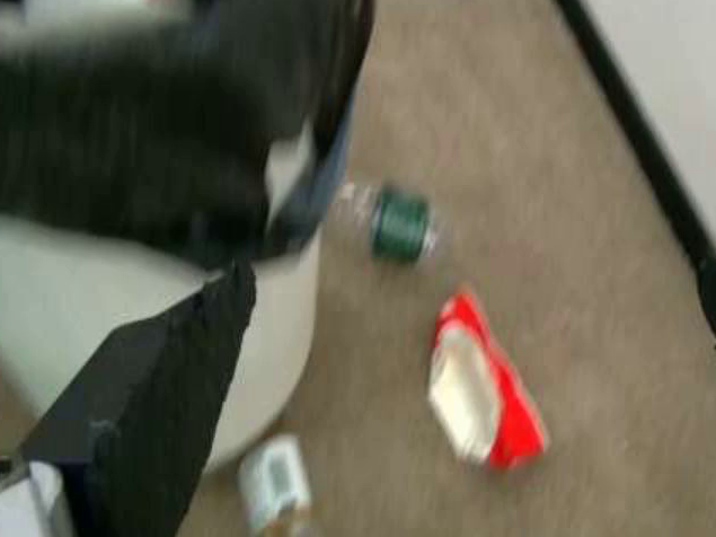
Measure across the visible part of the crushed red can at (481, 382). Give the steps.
True span ≈ 9.8 cm
Endpoints: (433, 406), (512, 367)
Span in the image = √((512 − 433)² + (406 − 367)²) = 88 px
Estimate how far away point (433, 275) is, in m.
0.658
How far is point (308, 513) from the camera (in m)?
0.448
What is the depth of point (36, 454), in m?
0.070
